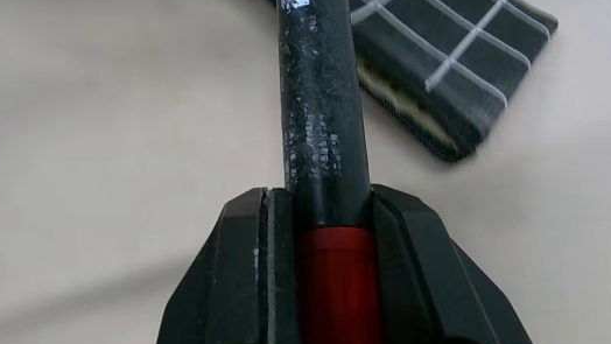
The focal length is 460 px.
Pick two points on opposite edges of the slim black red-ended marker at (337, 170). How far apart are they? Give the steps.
Actual size: about 1.7 cm
Edges: (284, 174), (367, 168)
Size in pixels = sqrt((367 - 284)^2 + (174 - 168)^2) = 83 px
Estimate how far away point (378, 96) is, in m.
0.194
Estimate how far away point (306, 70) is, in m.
0.105
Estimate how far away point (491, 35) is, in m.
0.210
